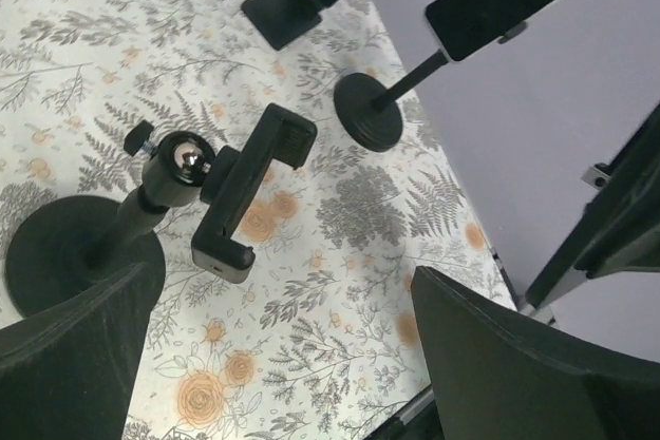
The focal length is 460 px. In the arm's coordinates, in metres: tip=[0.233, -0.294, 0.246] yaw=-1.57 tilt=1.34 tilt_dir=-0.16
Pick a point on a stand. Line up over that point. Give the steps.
Stand: pixel (87, 259)
Where the gripper would land: (103, 355)
Gap right in the image ≈ -0.025 m
Gap up in the image ≈ 0.066 m
Image right, in the arm's axes = (cos(yaw), sin(yaw)) = (cos(-1.57), sin(-1.57)) = (0.001, -1.000)
Image up, in the arm's axes = (-sin(yaw), cos(yaw)) = (1.000, 0.001)
Move = gap right · image right + gap up · image up = -0.025 · (0.001, -1.000) + 0.066 · (1.000, 0.001) = (0.066, 0.025) m
Target = tip + move = (0.233, -0.294) + (0.066, 0.025) = (0.299, -0.269) m
Distance to move = √(0.066² + 0.025²) = 0.071 m
Lined up to begin with (within 0.02 m)? 0.071 ≥ 0.02, so no
